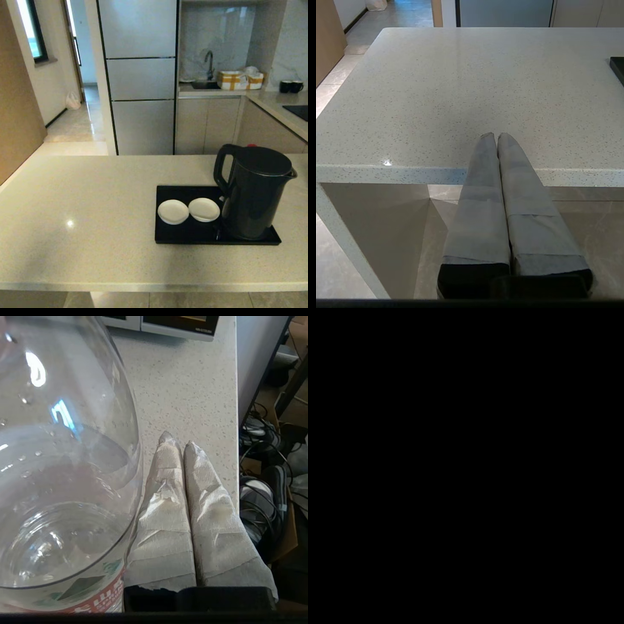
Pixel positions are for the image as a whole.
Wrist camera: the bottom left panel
| the spot at pixel column 299, row 337 camera distance | 190.7 cm |
| the spot at pixel column 265, row 360 camera distance | 71.4 cm |
| the spot at pixel column 133, row 405 camera distance | 29.0 cm |
